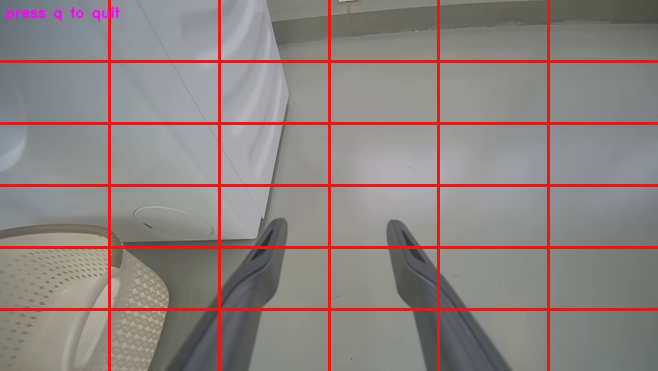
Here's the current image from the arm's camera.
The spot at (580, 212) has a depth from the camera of 36.9 cm.
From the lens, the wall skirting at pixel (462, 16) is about 75.1 cm away.
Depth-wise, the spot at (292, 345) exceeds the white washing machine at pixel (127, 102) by 12.5 cm.
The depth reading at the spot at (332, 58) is 74.4 cm.
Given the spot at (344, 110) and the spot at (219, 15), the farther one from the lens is the spot at (344, 110).
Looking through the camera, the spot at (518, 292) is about 31.7 cm away.
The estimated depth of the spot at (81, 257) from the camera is 36.4 cm.
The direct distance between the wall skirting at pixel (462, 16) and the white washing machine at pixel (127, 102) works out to 91.9 cm.
